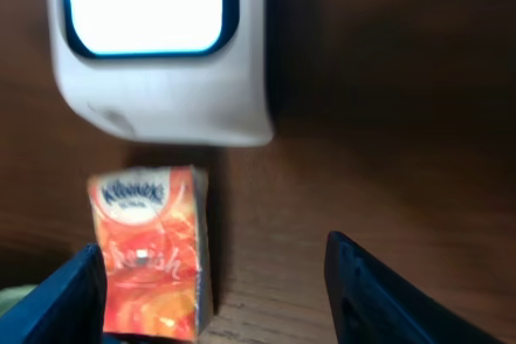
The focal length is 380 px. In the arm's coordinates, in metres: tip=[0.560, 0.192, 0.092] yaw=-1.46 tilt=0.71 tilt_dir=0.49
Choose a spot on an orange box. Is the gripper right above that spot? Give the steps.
Orange box: pixel (146, 199)
Going straight down, the gripper lands at: (263, 245)
Error right in the picture ≈ -0.040 m
Error up in the picture ≈ 0.020 m
Picture right, in the arm's axes = (cos(yaw), sin(yaw)) = (cos(-1.46), sin(-1.46)) = (0.111, -0.994)
Picture up, in the arm's axes = (-sin(yaw), cos(yaw)) = (0.994, 0.111)
Move = error right × picture right + error up × picture up = -0.040 × (0.111, -0.994) + 0.020 × (0.994, 0.111) = (0.015, 0.042) m
Target = tip + move = (0.560, 0.192) + (0.015, 0.042) = (0.575, 0.234) m
Distance to move = √(0.015² + 0.042²) = 0.045 m
Lined up (within 0.02 m)? 0.045 ≥ 0.02, so no
